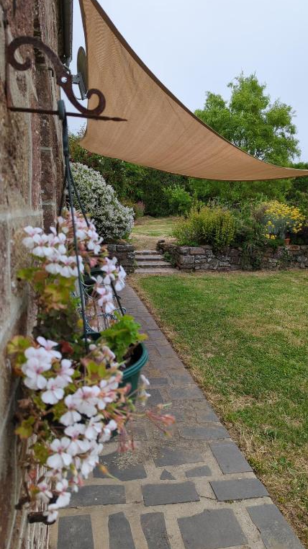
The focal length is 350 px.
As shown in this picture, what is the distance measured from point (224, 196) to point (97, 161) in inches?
213

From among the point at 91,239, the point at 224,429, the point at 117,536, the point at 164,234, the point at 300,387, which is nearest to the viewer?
the point at 91,239

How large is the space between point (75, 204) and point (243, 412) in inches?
208

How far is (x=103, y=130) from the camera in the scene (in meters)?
3.11

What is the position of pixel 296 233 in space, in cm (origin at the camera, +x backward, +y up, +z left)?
(-819, 95, -335)

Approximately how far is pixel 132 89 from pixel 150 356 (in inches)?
88.5

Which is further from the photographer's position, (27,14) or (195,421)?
(195,421)

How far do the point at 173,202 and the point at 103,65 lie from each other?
12.8m

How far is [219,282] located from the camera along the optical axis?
669 cm

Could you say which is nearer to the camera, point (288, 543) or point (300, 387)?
point (288, 543)

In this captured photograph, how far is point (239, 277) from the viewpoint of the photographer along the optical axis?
7.20 meters

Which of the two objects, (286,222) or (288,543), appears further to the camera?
(286,222)

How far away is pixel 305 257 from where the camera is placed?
8.19m

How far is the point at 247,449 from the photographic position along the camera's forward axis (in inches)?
82.6

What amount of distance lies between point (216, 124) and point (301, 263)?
724 centimetres

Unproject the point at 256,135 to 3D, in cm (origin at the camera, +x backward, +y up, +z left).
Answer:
(-1295, 516, -380)

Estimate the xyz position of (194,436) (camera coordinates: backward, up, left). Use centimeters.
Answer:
(-217, -101, -25)

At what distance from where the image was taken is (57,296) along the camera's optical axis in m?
0.86

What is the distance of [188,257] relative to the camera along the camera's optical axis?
748 cm

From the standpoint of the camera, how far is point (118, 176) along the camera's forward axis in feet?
32.0

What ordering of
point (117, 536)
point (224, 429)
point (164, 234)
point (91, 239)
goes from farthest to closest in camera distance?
point (164, 234) > point (224, 429) > point (117, 536) > point (91, 239)

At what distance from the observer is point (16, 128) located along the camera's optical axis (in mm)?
851

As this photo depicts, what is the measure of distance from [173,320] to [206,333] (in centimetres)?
53
